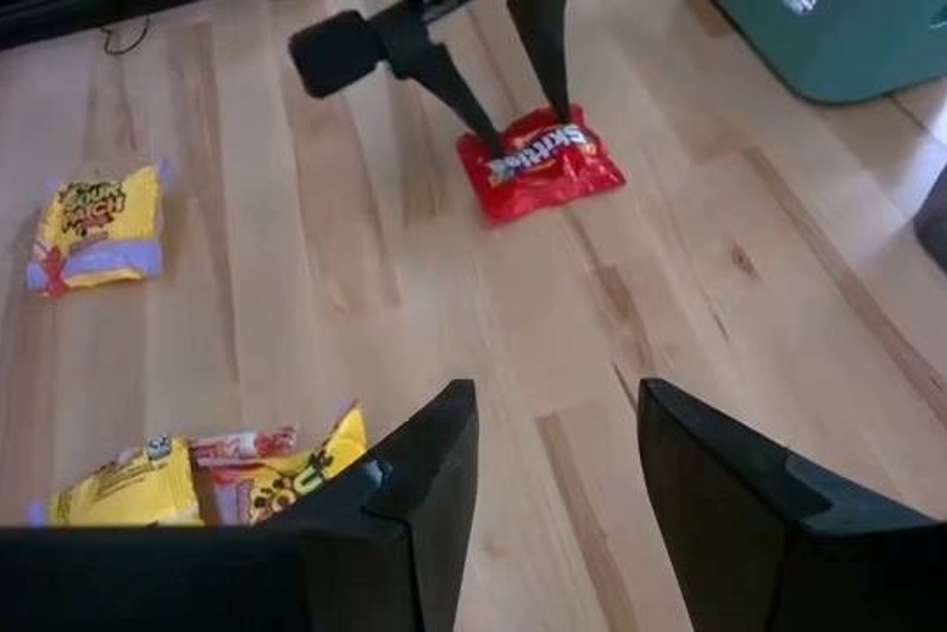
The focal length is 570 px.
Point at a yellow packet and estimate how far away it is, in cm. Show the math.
Position in the image: (262, 485)
Endpoints: (216, 503), (365, 437)
Apparent size = √((365 - 216)² + (503 - 437)²) = 163 px
Real size ≈ 6.5 cm
Depth = focal length × real size / apparent size = 570 × 6.5 / 163 = 22.7 cm
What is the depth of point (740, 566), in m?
0.07
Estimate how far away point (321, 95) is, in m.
0.27
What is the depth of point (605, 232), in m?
0.31
